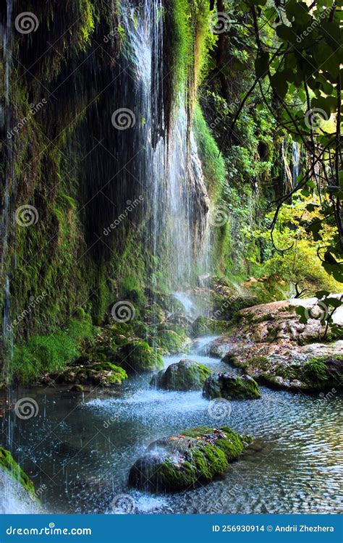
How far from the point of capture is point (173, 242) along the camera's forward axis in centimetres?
1280

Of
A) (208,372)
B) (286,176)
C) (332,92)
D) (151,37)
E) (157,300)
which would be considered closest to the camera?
(332,92)

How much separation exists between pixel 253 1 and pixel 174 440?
12.9 ft

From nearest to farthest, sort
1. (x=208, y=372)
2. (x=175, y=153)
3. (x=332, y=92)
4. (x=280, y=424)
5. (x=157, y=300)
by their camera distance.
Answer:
1. (x=332, y=92)
2. (x=280, y=424)
3. (x=208, y=372)
4. (x=175, y=153)
5. (x=157, y=300)

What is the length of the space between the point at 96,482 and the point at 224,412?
8.43 feet

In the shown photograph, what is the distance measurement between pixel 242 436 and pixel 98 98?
5.37m

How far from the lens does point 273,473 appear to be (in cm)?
411

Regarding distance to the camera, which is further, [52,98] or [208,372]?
[208,372]

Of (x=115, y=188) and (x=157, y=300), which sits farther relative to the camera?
(x=157, y=300)

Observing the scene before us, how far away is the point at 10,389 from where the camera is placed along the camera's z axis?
22.5ft

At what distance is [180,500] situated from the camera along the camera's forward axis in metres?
3.60

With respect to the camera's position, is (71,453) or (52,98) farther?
(52,98)

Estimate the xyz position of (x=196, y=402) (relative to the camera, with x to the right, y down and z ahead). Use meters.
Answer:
(0.39, 2.02, 6.58)

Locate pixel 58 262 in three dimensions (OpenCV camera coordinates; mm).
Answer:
(-2167, -174, 8195)

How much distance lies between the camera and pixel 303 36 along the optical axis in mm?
1222

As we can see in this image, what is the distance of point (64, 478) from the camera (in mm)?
4008

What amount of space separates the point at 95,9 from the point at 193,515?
558 centimetres

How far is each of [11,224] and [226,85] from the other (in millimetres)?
11101

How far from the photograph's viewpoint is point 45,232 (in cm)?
750

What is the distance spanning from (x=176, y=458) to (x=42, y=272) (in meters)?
4.80

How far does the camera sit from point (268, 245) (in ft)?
57.8

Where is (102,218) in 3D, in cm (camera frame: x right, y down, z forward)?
(-141, -108, 868)

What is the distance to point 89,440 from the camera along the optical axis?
16.4 feet
